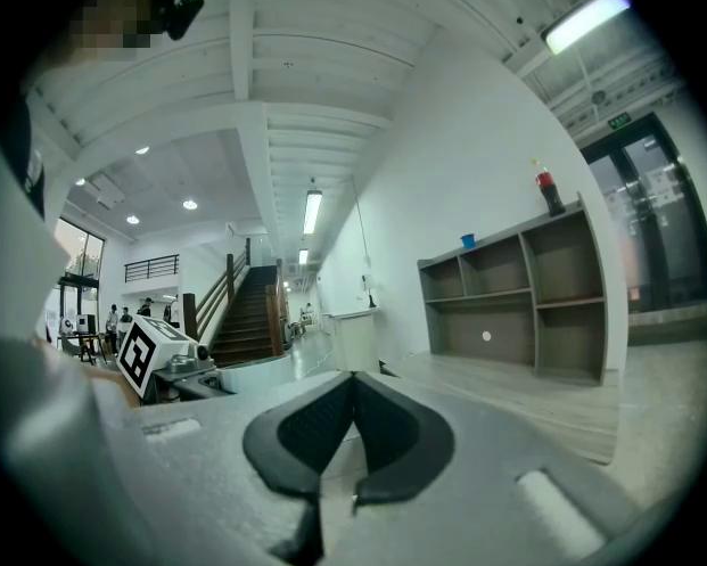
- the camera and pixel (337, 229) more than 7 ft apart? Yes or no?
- yes
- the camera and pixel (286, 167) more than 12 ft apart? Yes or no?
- no
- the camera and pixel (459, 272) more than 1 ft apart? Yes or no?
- yes
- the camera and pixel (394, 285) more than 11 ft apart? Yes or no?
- no
